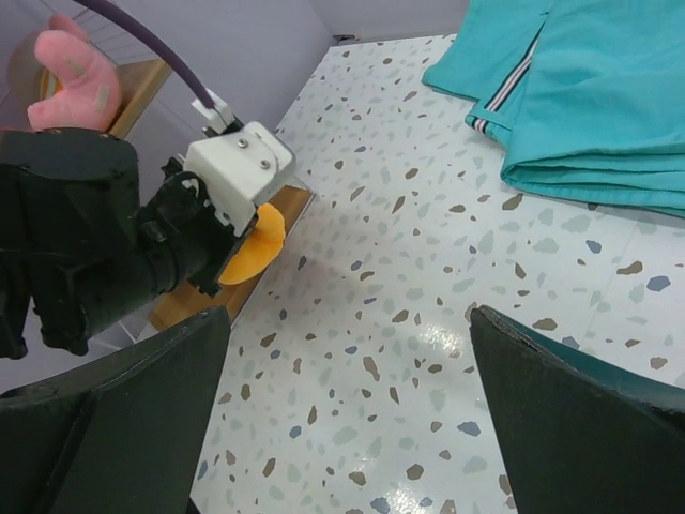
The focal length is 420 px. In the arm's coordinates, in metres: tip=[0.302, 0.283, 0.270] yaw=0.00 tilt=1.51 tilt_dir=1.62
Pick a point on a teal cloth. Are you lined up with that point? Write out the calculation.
Teal cloth: pixel (599, 96)
Where the gripper would land if it went straight down: (525, 446)
Offset right in the image ≈ 0.141 m
Offset up in the image ≈ 0.265 m
Image right, in the arm's axes = (cos(yaw), sin(yaw)) = (cos(0.00), sin(0.00)) = (1.000, 0.000)
Image up, in the arm's axes = (-sin(yaw), cos(yaw)) = (0.000, 1.000)
Move = offset right × image right + offset up × image up = 0.141 × (1.000, 0.000) + 0.265 × (0.000, 1.000) = (0.141, 0.265) m
Goal = tip + move = (0.302, 0.283) + (0.141, 0.265) = (0.443, 0.548) m
Length of the move = √(0.141² + 0.265²) = 0.300 m
Lined up (within 0.02 m)? 0.300 ≥ 0.02, so no
